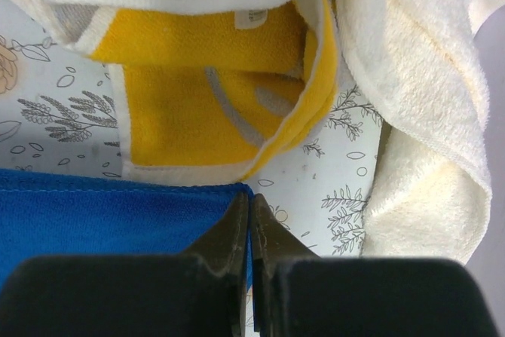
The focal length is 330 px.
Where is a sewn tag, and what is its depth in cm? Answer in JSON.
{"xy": [249, 18], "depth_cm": 13.6}
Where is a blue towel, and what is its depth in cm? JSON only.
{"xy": [10, 215], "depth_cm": 13.6}
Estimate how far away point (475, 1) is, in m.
0.193
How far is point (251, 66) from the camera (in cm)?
14.8
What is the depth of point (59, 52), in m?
0.152
